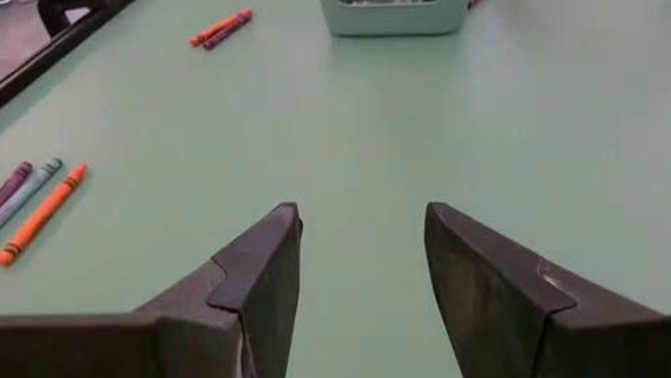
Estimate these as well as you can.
(1) I want a half-size crop that includes the purple crayon at (18, 177). Which half do I discard, left or right?
Solution: right
(2) If a left-to-right scan line sweeps across the photo, does it pass the gripper after or before the purple crayon at (18, 177)?
Solution: after
